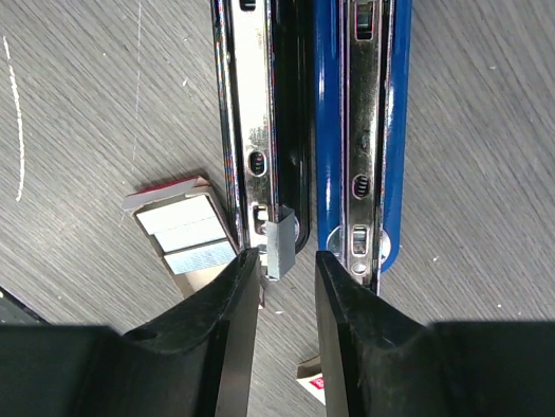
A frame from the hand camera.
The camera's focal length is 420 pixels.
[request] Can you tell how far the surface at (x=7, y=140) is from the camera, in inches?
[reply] approx. 7.6 inches
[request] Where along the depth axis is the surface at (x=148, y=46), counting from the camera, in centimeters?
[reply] approx. 16.1 centimeters
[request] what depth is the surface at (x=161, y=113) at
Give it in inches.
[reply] approx. 6.9 inches
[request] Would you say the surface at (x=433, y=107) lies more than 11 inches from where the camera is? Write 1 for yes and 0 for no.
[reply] 0
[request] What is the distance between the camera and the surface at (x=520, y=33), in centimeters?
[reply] approx. 14.0 centimeters
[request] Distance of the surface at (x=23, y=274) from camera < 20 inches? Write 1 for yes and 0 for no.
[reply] 1
